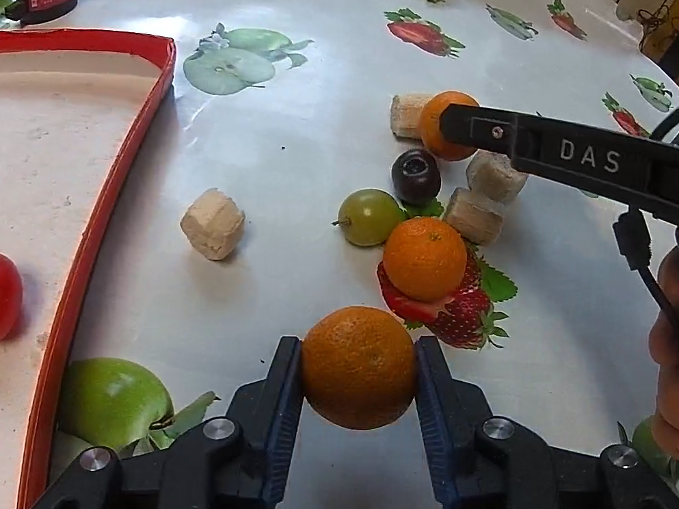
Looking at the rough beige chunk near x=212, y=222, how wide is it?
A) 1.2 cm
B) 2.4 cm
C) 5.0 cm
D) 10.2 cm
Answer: B
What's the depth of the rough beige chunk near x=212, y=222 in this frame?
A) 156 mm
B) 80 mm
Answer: A
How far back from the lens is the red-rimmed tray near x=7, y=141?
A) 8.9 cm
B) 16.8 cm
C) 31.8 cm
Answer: B
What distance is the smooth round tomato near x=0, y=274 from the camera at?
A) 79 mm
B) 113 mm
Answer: B
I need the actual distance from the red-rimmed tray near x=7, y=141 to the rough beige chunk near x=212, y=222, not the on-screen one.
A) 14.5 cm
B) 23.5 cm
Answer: A
